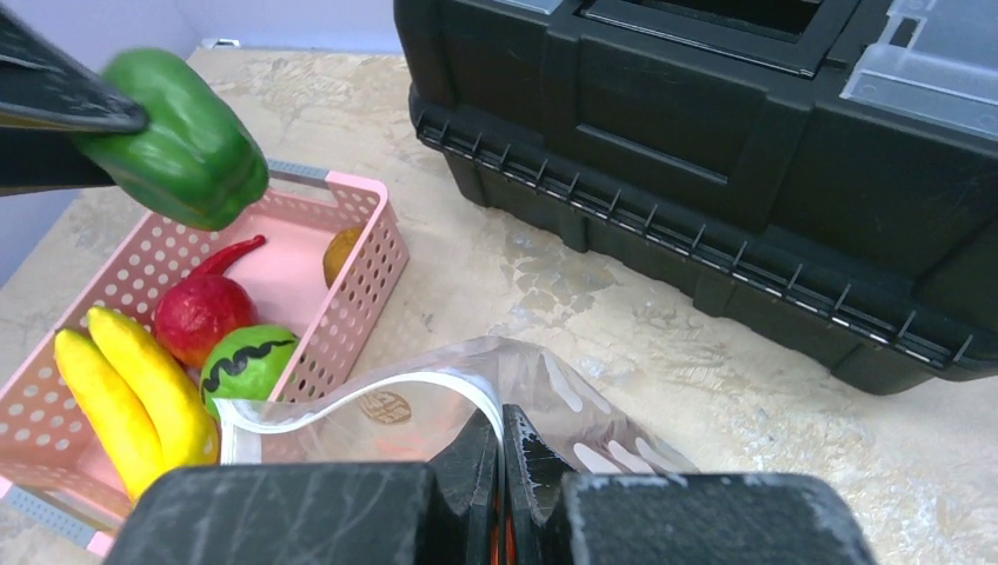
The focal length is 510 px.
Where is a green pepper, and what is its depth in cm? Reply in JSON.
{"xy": [188, 165], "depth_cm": 22.8}
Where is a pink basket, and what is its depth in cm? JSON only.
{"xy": [60, 483], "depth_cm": 36.4}
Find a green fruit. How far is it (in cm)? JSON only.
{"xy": [251, 356], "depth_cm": 35.2}
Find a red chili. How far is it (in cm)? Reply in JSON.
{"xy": [230, 253], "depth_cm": 48.8}
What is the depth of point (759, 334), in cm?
38.3
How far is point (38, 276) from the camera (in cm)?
53.7
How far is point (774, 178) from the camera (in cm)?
25.0
